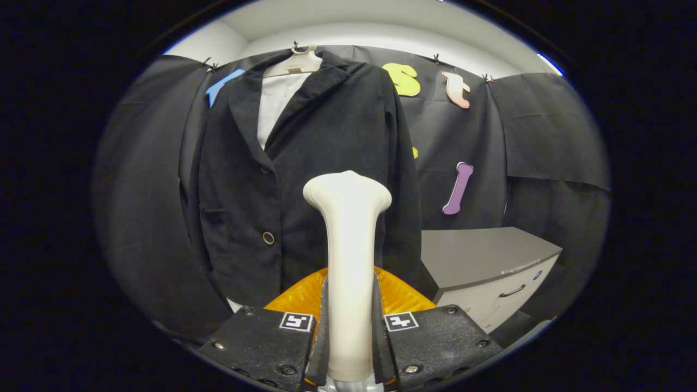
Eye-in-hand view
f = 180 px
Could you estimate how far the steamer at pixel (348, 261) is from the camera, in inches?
Estimated at 4.5 inches.
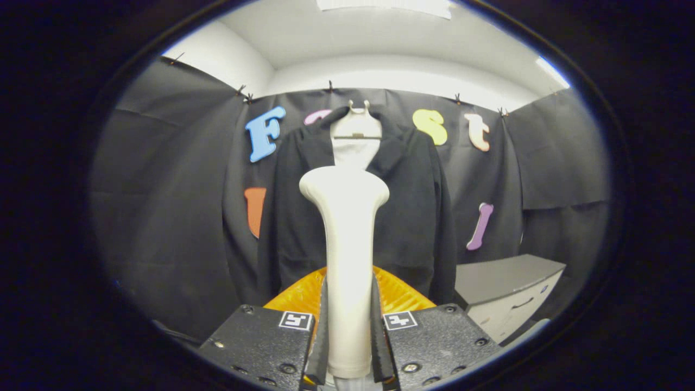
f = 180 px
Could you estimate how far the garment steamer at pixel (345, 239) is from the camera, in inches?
Estimated at 4.9 inches.
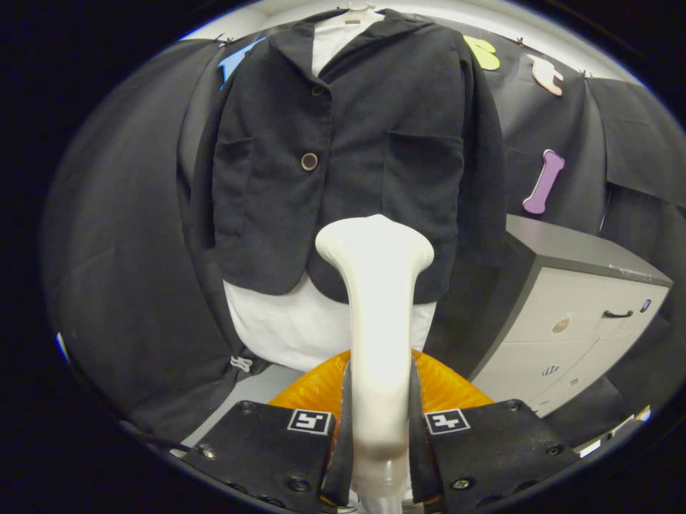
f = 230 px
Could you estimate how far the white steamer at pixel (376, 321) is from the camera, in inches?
Estimated at 4.7 inches.
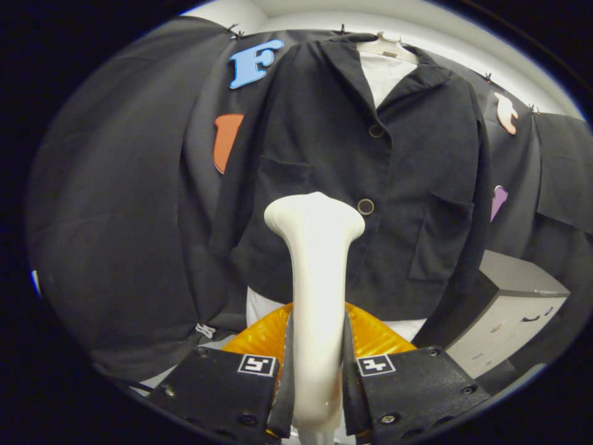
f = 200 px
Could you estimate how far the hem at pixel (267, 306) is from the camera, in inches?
Estimated at 11.9 inches.
